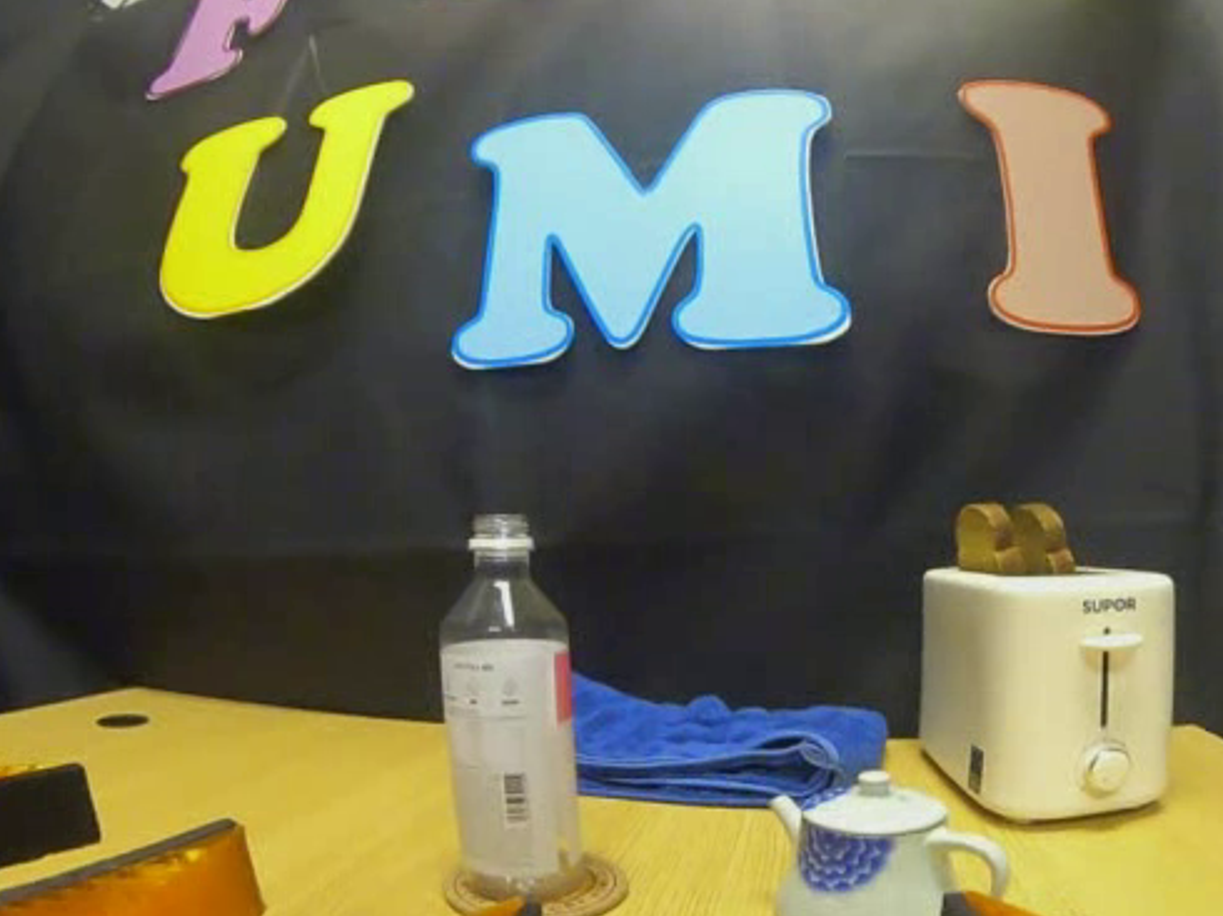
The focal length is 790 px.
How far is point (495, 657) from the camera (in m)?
0.324
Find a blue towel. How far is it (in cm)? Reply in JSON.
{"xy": [697, 755], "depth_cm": 52.6}
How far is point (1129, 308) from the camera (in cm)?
64.1
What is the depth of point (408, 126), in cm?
66.7
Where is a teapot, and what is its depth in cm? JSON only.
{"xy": [864, 884], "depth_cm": 27.9}
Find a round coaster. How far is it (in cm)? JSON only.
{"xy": [597, 892], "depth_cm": 34.2}
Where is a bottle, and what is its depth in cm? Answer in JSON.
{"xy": [497, 635], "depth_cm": 32.8}
